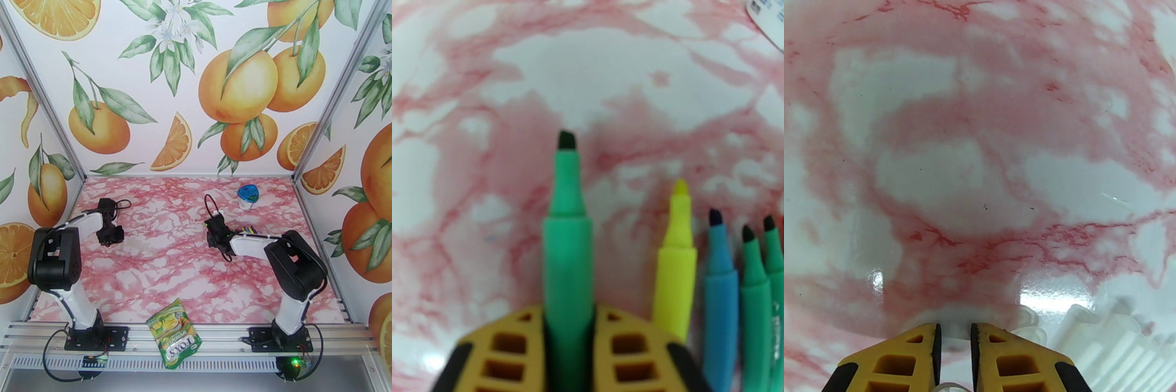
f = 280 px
Give the straight-line distance between the narrow slit at pixel (954, 341) and the tool tip. (in centimetres)
=> The fingertips are 0.6 cm from the narrow slit at pixel (954, 341).
